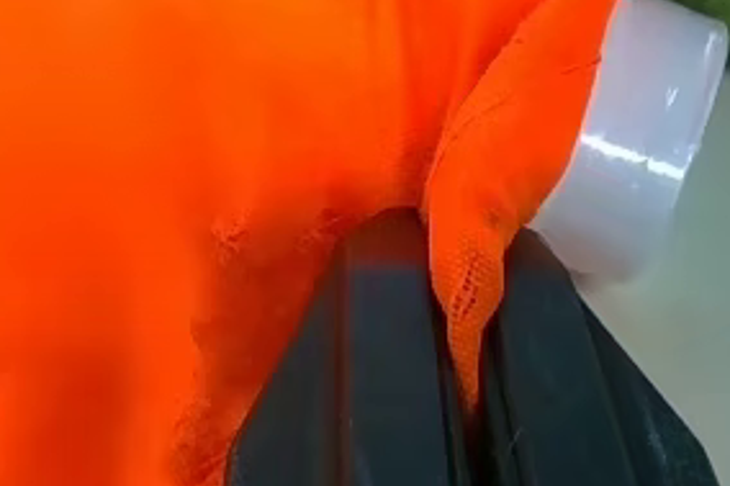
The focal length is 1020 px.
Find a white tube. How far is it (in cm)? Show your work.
Pixel: (605, 217)
Endpoints: (582, 273), (684, 9)
Apparent size = sqrt((684 - 582)^2 + (273 - 9)^2) = 283 px
Physical size: about 3.4 cm
Distance from the camera = focal length * physical size / apparent size = 1020 * 3.4 / 283 = 12.3 cm
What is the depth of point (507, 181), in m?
0.09
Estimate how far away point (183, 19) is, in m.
0.11
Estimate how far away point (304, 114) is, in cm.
10.2
